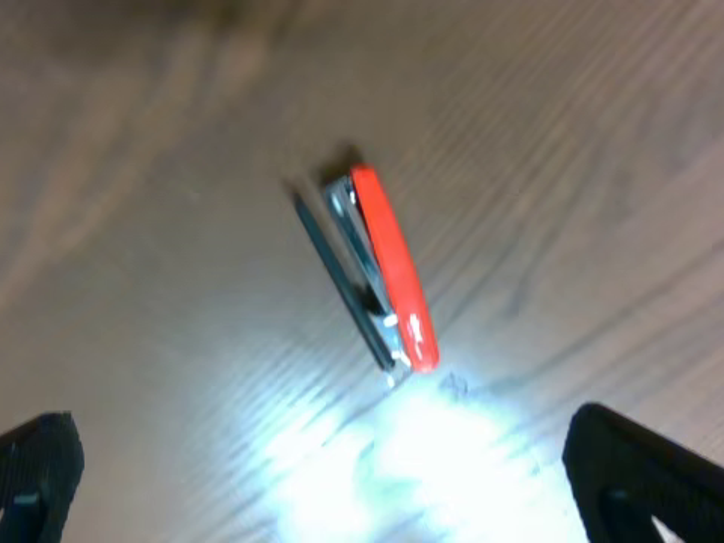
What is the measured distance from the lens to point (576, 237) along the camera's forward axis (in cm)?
26.3

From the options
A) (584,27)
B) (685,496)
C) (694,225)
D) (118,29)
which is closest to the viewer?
(685,496)

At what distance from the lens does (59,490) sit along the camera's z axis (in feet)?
0.27

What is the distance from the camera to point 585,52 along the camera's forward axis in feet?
0.80

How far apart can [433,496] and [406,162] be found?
0.19 meters

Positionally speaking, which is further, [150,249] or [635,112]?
[635,112]

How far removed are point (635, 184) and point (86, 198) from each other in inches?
10.76

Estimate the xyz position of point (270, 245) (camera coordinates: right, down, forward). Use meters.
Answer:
(-0.045, -0.013, 0.239)

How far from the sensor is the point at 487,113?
0.797ft

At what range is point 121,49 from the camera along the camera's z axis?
0.692ft

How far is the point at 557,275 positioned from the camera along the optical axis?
265 mm

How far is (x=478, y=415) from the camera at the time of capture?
0.28 metres

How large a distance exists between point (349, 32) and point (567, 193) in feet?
0.44

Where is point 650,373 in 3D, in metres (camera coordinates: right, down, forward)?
(0.160, 0.057, 0.286)

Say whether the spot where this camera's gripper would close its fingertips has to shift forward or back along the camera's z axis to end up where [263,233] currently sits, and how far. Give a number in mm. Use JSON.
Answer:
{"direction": "forward", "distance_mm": 142}

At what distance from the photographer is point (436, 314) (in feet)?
0.85

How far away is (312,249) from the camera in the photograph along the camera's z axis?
242 millimetres

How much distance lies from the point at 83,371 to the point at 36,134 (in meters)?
0.12

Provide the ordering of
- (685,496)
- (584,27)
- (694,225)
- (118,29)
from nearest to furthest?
(685,496), (118,29), (584,27), (694,225)

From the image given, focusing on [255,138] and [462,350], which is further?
[462,350]

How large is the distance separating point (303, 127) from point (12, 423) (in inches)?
8.26

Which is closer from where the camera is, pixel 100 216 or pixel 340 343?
pixel 100 216

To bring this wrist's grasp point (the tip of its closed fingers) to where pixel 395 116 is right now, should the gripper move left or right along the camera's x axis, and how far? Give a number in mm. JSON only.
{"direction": "right", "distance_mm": 24}

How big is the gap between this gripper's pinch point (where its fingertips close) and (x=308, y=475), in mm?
189

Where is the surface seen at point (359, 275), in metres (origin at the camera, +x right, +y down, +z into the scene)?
(-0.002, 0.002, 0.248)

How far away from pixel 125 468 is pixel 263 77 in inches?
8.32

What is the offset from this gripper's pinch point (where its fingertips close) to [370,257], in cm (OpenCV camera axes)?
(1.2, -4.1, 13.9)
